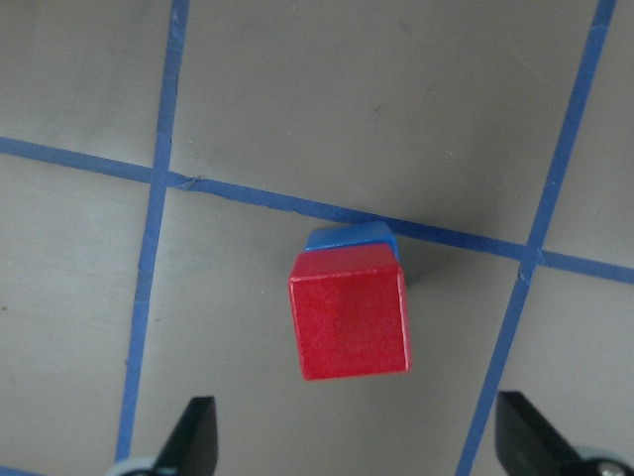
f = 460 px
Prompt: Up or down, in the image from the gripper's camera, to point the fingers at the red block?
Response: up

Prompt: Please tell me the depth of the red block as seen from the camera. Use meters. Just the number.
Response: 0.20

